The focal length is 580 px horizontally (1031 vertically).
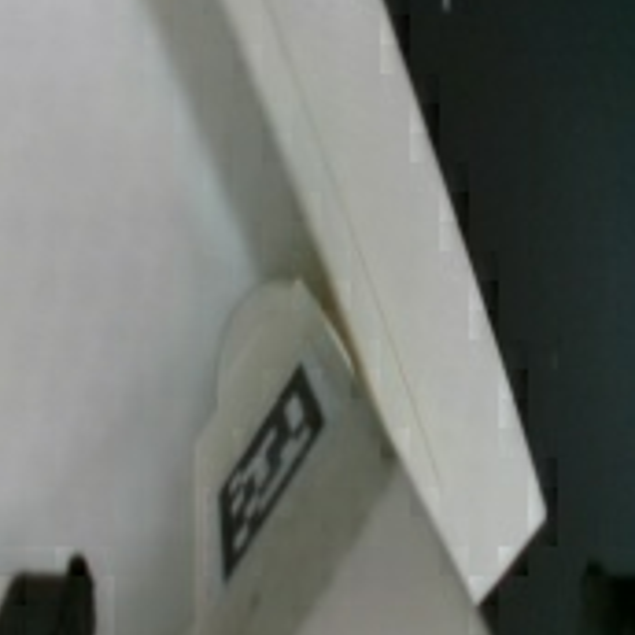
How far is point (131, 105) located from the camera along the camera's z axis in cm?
14.1

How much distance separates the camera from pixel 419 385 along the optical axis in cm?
13.5

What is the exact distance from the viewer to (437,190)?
0.13 m

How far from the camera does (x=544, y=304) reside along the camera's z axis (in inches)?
6.62

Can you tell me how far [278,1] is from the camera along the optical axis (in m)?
0.12

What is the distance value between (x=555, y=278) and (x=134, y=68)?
11.8 centimetres

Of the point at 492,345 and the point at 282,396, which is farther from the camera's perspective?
the point at 492,345

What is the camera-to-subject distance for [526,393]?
170 millimetres

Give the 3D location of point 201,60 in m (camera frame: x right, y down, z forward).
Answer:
(-0.029, -0.036, 0.142)

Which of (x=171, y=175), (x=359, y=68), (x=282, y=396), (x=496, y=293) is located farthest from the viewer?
(x=496, y=293)

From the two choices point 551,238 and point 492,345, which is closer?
point 492,345

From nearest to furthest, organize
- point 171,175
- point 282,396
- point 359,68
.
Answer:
point 282,396, point 359,68, point 171,175

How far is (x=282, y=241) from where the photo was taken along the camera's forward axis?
15.1cm

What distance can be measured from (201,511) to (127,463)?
5.5 centimetres

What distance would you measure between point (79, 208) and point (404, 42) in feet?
0.28

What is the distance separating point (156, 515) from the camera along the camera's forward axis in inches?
6.05

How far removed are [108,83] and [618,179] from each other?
0.14 meters

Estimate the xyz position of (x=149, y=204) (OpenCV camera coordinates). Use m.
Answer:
(-0.042, -0.016, 0.144)

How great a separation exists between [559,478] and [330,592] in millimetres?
132

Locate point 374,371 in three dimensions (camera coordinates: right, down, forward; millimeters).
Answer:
(13, 7, 132)

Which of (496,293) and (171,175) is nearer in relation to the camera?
(171,175)

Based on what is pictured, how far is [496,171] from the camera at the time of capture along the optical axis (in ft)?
0.53

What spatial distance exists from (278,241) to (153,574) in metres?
0.06
